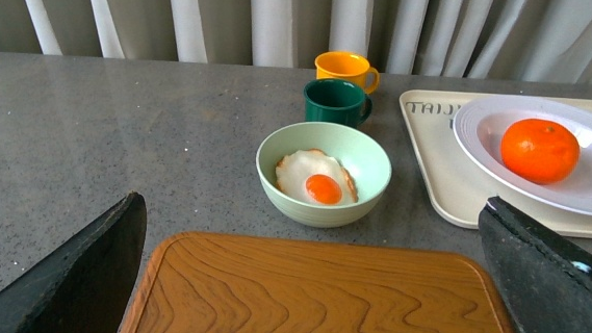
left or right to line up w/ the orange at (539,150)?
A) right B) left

A

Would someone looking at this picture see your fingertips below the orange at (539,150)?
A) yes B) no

A

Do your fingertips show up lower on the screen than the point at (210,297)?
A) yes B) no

B

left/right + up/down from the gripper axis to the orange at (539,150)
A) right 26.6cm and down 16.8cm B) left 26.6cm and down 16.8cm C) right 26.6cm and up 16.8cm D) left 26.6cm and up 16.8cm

A

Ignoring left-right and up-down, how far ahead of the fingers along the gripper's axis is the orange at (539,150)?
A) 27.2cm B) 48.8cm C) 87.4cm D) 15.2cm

A

